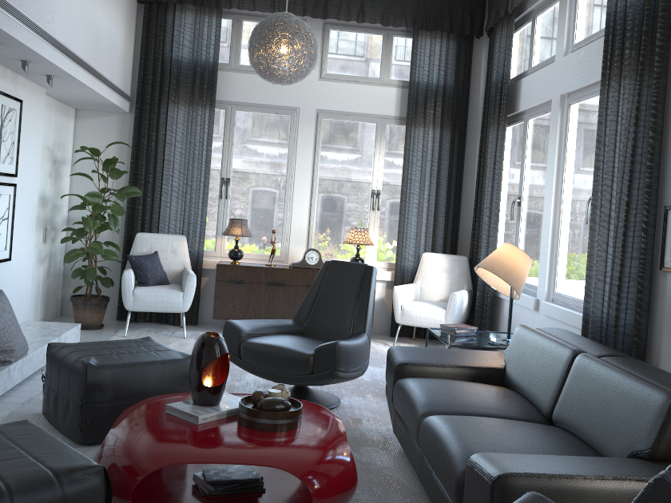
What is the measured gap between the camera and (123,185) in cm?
651

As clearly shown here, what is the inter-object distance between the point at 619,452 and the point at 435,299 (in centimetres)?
408

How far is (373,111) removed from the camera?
6660 millimetres

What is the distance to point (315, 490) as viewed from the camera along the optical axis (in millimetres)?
2411

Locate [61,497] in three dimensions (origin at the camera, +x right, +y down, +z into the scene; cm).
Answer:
(-72, 65, 192)

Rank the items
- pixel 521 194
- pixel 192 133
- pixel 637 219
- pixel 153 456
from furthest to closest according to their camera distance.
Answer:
pixel 192 133 > pixel 521 194 > pixel 637 219 > pixel 153 456

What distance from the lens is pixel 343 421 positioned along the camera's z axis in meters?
3.89

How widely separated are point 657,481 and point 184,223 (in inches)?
227

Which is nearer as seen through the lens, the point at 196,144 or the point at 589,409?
the point at 589,409

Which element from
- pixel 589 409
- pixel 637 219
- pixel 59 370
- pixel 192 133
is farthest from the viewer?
pixel 192 133

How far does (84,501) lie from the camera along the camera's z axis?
1.97m

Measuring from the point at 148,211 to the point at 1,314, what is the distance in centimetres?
250

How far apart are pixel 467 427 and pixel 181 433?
104 cm

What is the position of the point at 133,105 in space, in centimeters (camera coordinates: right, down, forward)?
(-185, -134, 647)

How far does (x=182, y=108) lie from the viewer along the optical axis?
20.9 feet

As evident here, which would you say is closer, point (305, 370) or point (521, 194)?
point (305, 370)

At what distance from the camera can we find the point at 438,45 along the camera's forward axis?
657 cm

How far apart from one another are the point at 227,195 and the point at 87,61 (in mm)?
1946

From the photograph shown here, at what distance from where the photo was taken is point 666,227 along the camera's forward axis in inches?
138

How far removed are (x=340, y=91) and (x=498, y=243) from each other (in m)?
2.04

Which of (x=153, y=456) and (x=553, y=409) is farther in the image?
(x=553, y=409)

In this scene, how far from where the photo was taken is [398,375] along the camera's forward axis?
357cm

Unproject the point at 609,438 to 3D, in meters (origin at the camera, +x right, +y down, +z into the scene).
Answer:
(0.96, 0.65, 2.49)
